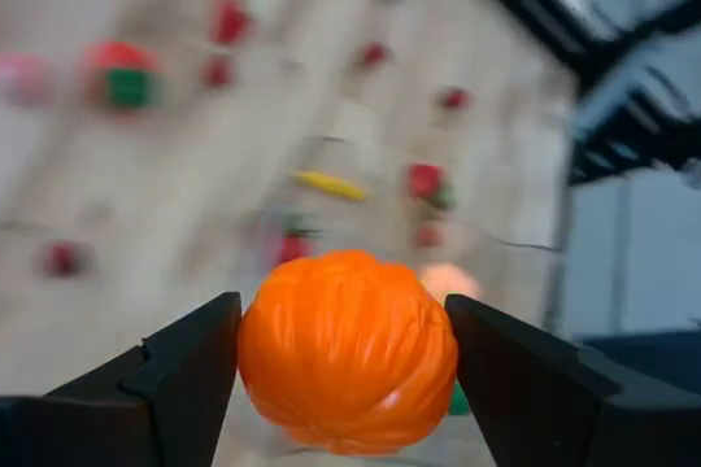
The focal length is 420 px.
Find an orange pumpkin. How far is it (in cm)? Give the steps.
Location: (349, 348)
Edges: (242, 320), (454, 384)
Size in the image = sqrt((454 - 242)^2 + (384 - 320)^2) = 221 px
Actual size: about 4.9 cm
Depth = focal length * actual size / size in the image = 420 * 4.9 / 221 = 9.3 cm
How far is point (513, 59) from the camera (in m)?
0.536
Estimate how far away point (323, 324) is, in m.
0.089
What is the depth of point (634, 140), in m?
0.665
